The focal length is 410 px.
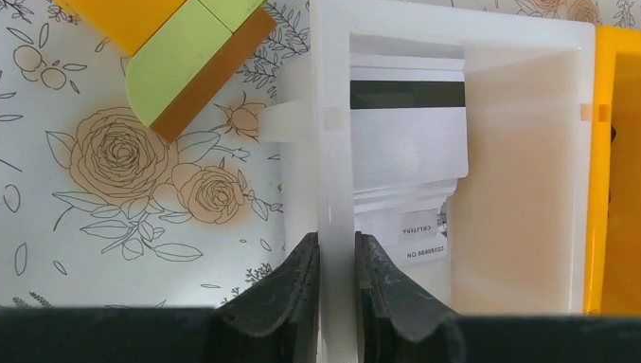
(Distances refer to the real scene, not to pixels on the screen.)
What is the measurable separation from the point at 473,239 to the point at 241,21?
15.8 centimetres

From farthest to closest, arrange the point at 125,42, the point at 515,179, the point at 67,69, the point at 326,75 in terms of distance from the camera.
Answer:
1. the point at 515,179
2. the point at 67,69
3. the point at 125,42
4. the point at 326,75

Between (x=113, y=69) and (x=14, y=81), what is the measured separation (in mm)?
34

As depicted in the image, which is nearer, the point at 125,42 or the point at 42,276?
the point at 125,42

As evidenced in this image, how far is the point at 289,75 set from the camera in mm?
187

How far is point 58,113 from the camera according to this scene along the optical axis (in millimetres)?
169

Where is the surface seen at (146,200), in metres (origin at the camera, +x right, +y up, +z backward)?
(-0.076, -0.008, -0.182)

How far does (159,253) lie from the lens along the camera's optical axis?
0.186m

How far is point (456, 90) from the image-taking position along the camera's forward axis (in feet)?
0.641

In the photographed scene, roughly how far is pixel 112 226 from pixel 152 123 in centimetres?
5.6

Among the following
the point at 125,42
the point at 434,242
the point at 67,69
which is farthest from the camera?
the point at 434,242

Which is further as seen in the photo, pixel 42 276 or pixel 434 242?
pixel 434 242

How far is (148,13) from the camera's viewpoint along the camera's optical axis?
0.148m

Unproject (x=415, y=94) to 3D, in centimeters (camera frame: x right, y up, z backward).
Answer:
(4.4, 4.0, -18.8)

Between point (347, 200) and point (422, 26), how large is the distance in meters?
0.064

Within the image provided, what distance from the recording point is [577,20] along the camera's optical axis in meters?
0.262

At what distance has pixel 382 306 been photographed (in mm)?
79

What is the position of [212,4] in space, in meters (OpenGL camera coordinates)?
(-0.040, 0.066, -0.155)

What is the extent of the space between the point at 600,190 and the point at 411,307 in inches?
5.38

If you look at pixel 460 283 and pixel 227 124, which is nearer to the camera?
pixel 227 124

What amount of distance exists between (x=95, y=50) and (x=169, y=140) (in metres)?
0.052

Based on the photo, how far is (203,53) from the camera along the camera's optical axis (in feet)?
0.509

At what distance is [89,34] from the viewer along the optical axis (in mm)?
170
